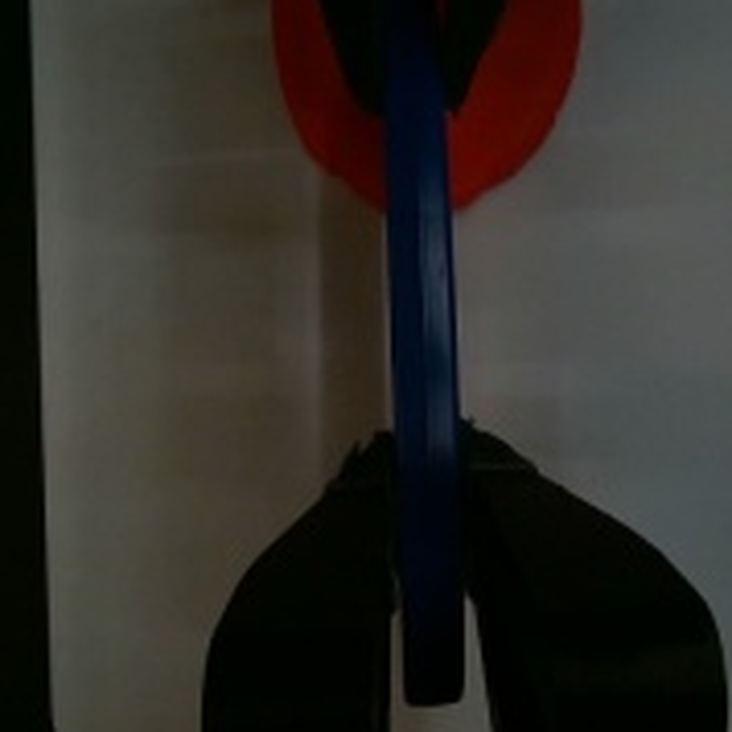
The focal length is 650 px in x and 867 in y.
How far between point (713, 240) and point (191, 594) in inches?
7.17

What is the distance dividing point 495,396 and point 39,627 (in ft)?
0.525

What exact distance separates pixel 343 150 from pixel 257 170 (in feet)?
0.145

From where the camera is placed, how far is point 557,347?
19.5 cm

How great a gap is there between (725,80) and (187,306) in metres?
0.176

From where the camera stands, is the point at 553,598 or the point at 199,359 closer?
the point at 553,598

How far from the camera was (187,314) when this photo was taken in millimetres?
212

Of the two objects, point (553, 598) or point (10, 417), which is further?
point (10, 417)

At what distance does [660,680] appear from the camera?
0.071 meters

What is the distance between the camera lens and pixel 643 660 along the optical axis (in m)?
0.071

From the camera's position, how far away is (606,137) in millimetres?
194

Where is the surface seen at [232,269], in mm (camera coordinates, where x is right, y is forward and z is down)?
(-43, 211, -23)

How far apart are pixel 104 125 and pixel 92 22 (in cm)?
2.7

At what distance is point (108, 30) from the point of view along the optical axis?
219mm

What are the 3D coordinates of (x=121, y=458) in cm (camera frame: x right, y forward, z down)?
(-8.0, 21.4, 2.3)

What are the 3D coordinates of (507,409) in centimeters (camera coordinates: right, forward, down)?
(4.4, 19.7, 1.0)

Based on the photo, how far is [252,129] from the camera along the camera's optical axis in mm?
211

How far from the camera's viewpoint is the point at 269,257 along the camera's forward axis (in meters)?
0.209

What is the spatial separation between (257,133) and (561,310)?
105 mm

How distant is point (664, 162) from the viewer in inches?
7.55

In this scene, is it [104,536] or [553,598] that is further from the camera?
[104,536]
